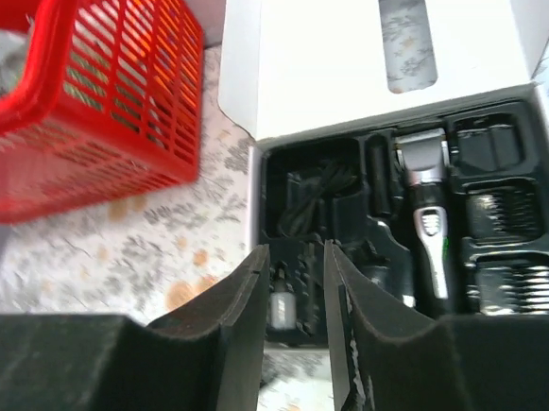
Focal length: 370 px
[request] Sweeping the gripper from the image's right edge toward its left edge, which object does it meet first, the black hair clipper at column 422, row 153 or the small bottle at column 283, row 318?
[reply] the black hair clipper
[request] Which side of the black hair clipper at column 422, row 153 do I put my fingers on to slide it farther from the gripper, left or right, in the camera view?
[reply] left
